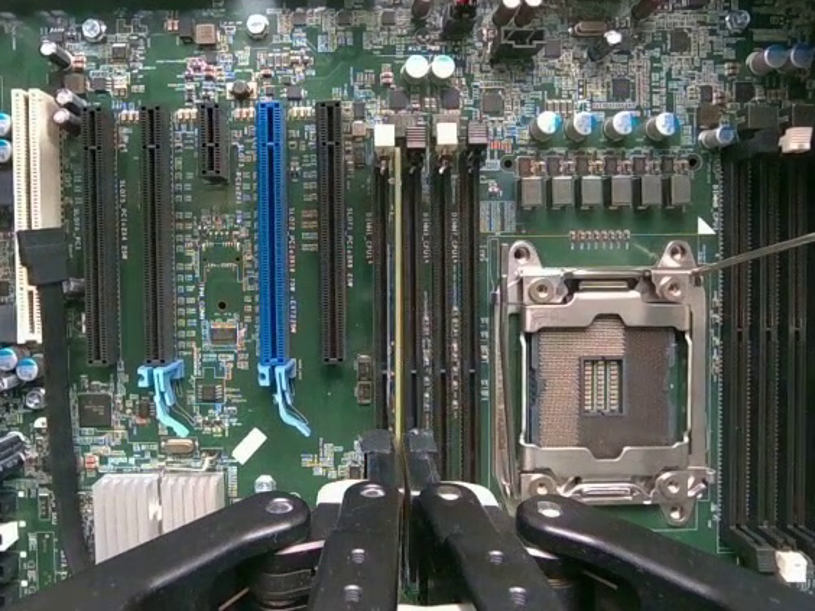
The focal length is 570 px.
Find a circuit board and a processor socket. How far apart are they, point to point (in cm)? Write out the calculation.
Circuit board: at (341, 48), depth ≈ 20.3 cm
Processor socket: at (601, 358), depth ≈ 20.1 cm
Difference across the image ≈ 14.5 cm
Depth difference = 20.3 - 20.1 = 0.2 cm
Straight-line distance = √(difference across the image² + depth difference²) = √(14.5² + 0.2²) = 14.5 cm
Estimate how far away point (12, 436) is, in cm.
20.4
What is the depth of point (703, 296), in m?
0.203
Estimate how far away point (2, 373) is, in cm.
20.1
